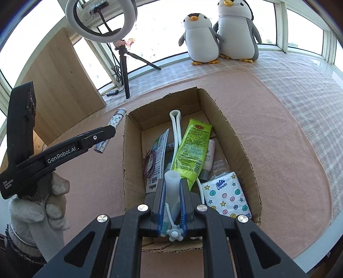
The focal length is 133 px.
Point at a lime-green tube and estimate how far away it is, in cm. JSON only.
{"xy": [193, 150], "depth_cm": 19.7}
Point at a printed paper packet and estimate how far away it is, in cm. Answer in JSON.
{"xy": [159, 154], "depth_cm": 21.6}
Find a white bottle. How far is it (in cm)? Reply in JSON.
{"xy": [209, 156], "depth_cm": 21.1}
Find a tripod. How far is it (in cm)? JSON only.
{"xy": [124, 64], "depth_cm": 36.7}
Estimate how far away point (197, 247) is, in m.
0.112
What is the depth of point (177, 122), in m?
0.244
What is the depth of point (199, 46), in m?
0.354
